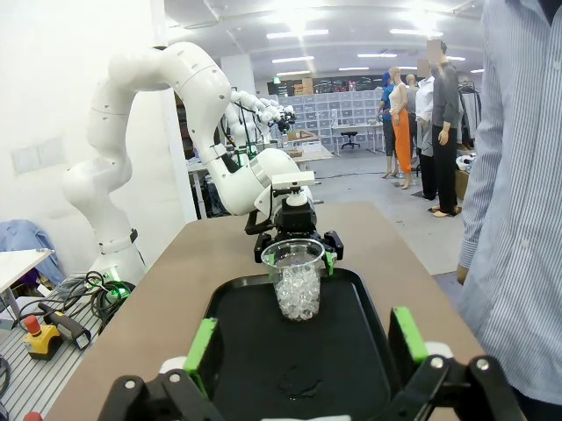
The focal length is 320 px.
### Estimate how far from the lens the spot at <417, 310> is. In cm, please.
approx. 41.4 cm

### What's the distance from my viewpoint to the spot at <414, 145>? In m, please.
approx. 3.974 m

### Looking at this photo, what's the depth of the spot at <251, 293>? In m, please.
approx. 0.535 m

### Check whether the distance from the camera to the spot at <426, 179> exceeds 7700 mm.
nope

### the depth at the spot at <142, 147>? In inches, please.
approx. 69.4 in

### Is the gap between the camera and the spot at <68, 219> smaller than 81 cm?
nope

